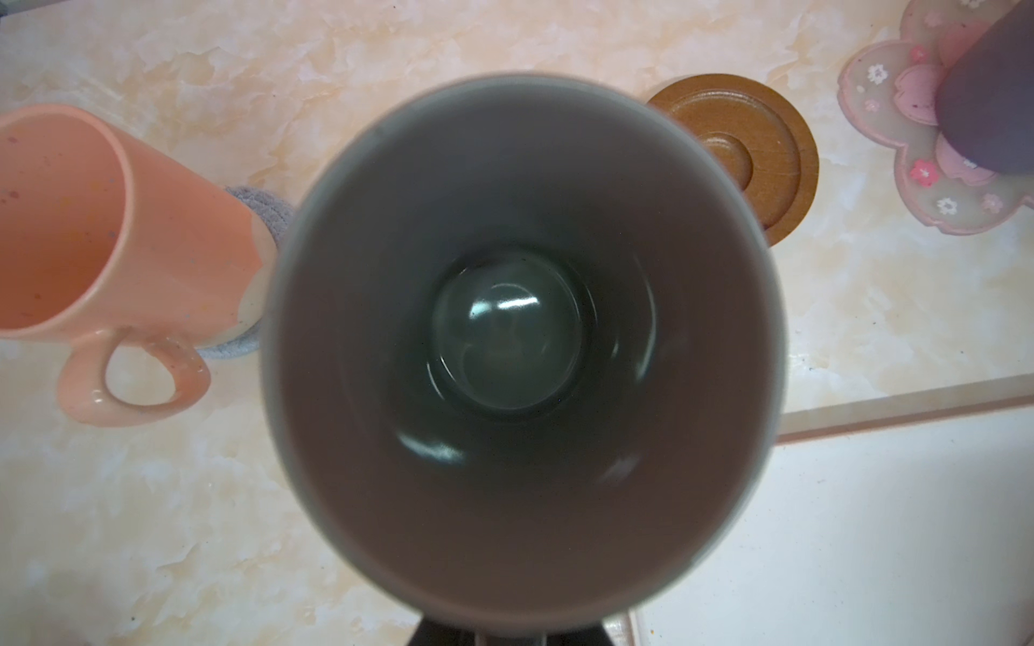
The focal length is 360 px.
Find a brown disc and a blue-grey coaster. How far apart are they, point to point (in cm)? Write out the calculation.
Brown disc: pixel (734, 113), depth ≈ 21.6 cm
Blue-grey coaster: pixel (267, 203), depth ≈ 23.8 cm
Gap in the image plane ≈ 29.8 cm
Depth gap = 23.8 − 21.6 = 2.2 cm
Straight-line distance = √(gap in the image plane² + depth gap²) = √(29.8² + 2.2²) = 29.9 cm
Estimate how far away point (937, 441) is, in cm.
18.7
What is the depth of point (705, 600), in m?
0.18
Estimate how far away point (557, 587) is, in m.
0.06
